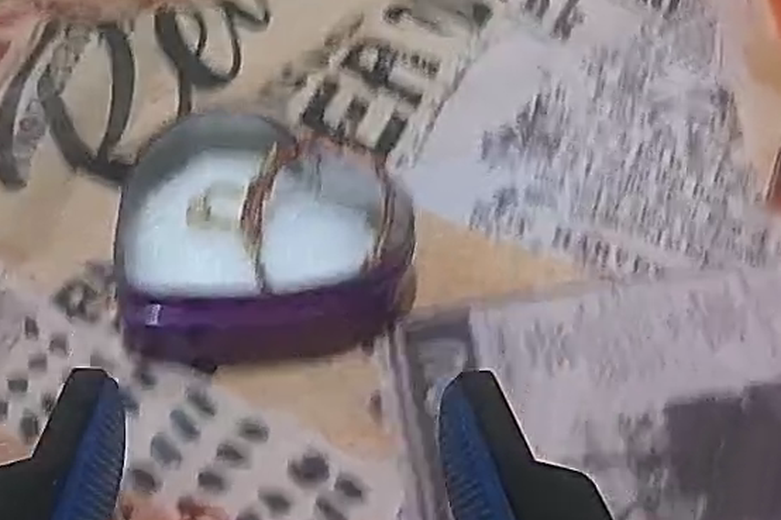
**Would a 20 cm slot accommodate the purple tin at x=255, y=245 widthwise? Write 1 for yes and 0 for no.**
1

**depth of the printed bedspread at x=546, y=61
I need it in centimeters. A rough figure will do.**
38 cm or so.

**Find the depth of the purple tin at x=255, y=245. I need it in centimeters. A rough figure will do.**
The camera is 29 cm from the purple tin at x=255, y=245.

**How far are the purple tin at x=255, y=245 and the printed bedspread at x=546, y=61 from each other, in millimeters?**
Best guess: 180 mm.

